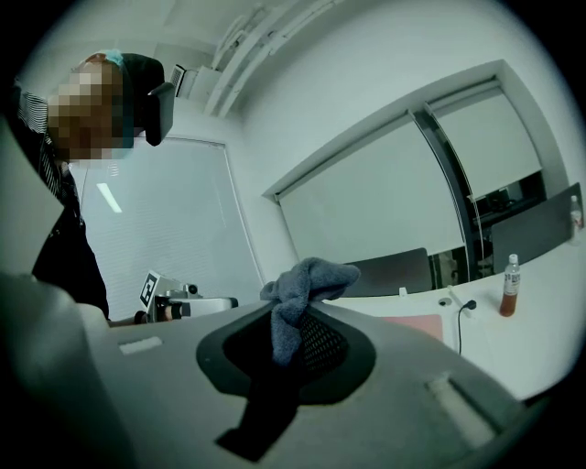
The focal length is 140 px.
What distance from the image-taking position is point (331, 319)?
74mm

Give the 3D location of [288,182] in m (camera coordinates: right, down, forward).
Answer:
(-0.033, -0.450, 1.206)

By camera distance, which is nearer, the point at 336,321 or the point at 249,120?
the point at 336,321

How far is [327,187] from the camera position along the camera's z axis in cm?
100.5

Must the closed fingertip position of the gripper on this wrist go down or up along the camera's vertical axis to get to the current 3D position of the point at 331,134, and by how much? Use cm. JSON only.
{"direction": "up", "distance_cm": 68.0}

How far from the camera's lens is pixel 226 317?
0.225 ft

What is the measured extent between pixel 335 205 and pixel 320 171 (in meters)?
0.293

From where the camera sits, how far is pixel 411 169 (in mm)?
620

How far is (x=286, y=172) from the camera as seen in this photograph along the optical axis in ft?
3.454

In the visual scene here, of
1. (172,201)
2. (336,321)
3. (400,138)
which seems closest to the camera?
(336,321)

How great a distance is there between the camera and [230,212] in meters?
1.055

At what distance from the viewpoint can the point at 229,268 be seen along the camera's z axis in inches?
36.60

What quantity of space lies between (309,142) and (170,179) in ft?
3.436

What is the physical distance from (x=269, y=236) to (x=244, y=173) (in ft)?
2.155

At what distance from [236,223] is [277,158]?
652 mm

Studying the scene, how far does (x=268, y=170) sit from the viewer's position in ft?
3.871

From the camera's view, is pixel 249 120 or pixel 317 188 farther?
pixel 249 120

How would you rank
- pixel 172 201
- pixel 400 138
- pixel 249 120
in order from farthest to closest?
pixel 249 120 → pixel 172 201 → pixel 400 138

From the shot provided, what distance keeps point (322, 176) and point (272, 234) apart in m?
0.657

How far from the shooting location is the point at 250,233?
1109 millimetres

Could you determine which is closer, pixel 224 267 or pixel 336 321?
pixel 336 321

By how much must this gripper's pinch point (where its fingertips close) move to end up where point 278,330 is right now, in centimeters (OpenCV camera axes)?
(-0.3, 1.8, -1.9)

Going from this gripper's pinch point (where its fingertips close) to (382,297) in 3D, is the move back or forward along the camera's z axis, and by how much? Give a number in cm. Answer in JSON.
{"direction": "forward", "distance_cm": 58.2}

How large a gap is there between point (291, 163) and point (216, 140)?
820 mm

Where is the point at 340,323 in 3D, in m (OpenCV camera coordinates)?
(0.027, 0.052, 0.068)

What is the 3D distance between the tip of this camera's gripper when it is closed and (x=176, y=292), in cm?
22.1

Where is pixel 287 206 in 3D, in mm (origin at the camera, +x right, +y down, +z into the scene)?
(-53, -248, 1301)
